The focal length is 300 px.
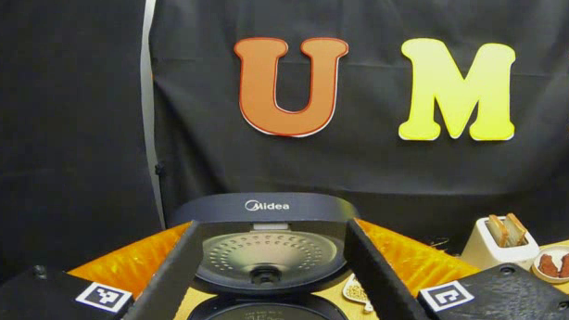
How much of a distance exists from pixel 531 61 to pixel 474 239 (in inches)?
20.74

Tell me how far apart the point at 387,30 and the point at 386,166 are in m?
0.401

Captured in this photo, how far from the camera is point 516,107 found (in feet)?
1.908

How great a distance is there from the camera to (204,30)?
2.506 feet

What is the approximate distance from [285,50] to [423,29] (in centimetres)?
37.6

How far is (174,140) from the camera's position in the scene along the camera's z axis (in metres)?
0.880

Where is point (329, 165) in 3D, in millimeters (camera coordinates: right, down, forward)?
(117, 19, 773)

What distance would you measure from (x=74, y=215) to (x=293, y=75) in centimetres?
75.8

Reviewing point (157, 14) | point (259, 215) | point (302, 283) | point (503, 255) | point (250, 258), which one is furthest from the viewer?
point (157, 14)

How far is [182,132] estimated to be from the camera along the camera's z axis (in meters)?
0.866

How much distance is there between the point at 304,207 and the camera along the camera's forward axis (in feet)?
0.791

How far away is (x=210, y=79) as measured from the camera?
0.798 metres

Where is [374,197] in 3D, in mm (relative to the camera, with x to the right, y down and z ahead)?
(233, 117, 749)

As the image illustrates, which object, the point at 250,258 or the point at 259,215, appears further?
the point at 250,258

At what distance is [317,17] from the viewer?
69.7cm

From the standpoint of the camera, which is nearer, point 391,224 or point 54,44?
point 54,44

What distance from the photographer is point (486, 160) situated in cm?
64.4

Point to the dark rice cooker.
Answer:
(271, 318)
